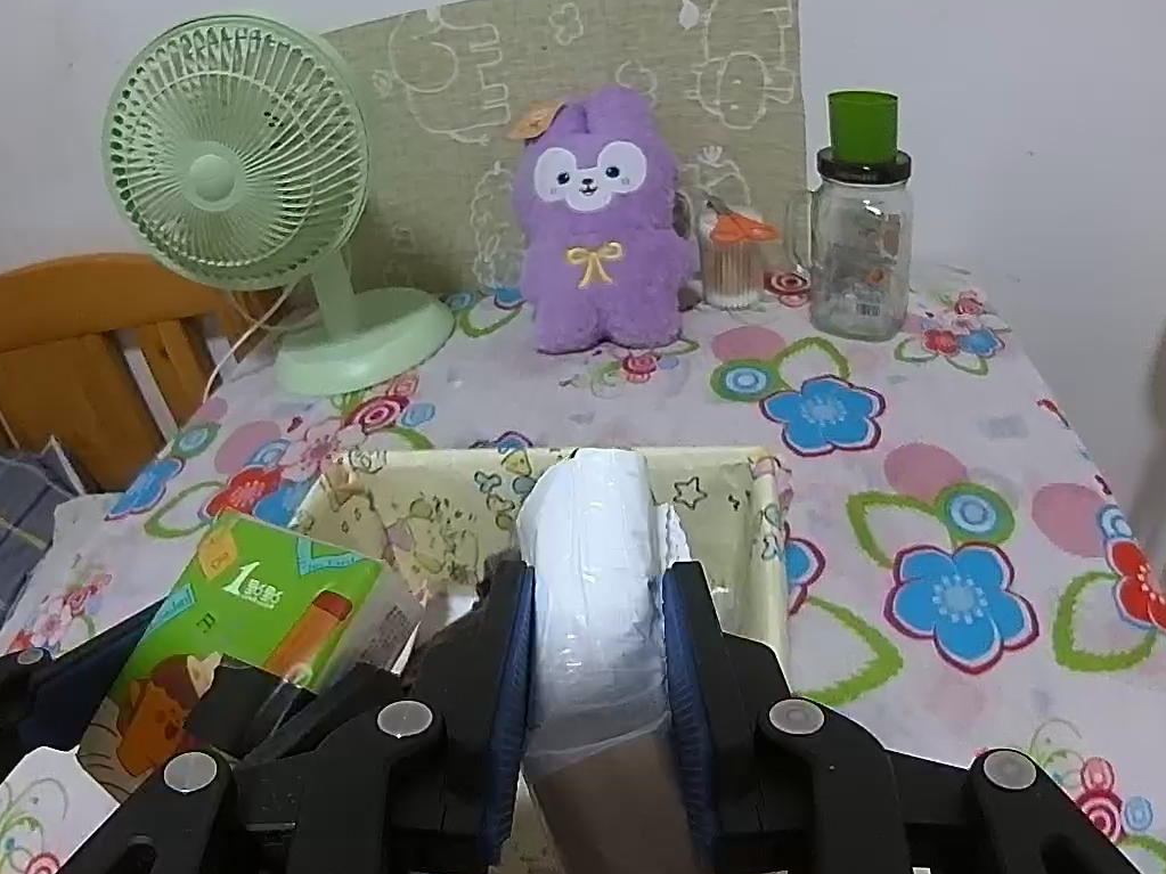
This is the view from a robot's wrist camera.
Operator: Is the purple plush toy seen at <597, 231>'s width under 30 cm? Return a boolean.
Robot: True
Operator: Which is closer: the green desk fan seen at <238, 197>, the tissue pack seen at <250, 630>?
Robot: The tissue pack
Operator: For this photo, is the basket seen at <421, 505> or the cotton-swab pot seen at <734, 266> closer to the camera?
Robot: The basket
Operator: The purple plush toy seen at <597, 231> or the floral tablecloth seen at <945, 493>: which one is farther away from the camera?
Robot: The purple plush toy
